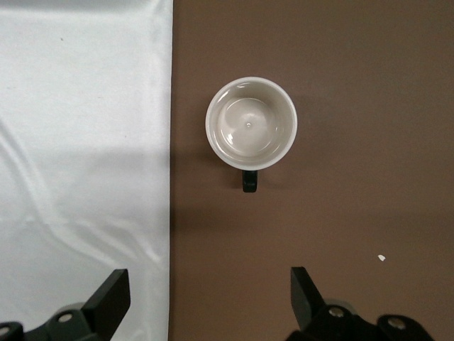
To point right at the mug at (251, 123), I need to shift 43 millimetres right and 100 millimetres up.
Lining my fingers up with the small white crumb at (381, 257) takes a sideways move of 228 millimetres right.
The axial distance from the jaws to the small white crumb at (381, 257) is 207 millimetres.
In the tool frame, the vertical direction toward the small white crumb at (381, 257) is down.
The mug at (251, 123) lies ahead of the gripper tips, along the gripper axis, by 211 millimetres.
